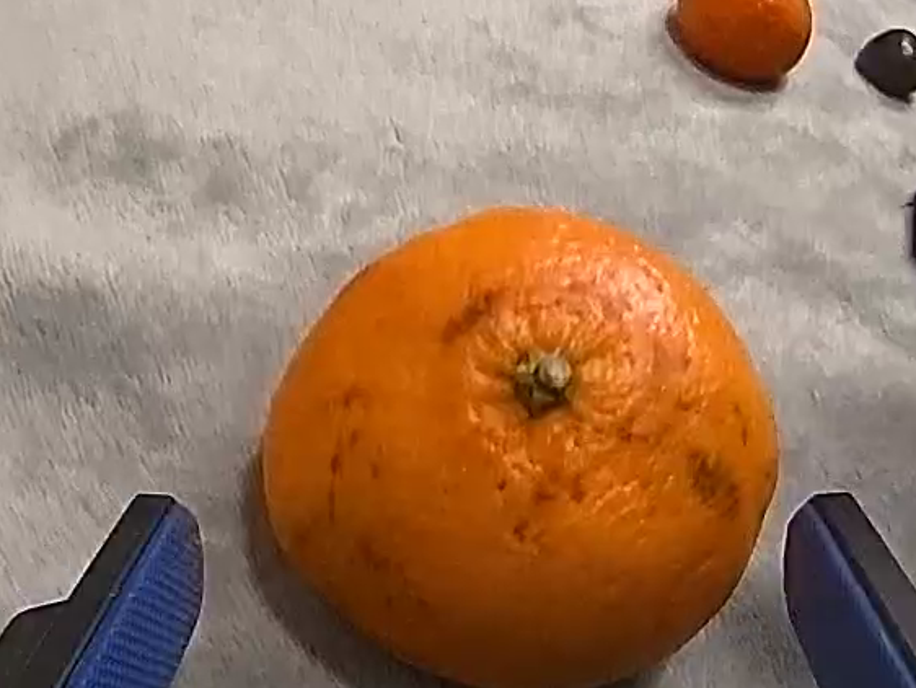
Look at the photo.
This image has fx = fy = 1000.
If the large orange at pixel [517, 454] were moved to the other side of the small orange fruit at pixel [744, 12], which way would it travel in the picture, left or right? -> right
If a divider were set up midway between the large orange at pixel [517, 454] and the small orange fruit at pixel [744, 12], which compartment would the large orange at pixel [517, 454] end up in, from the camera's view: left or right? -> left
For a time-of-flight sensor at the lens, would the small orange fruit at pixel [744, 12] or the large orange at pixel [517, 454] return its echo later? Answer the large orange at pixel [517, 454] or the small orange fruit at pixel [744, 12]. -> the small orange fruit
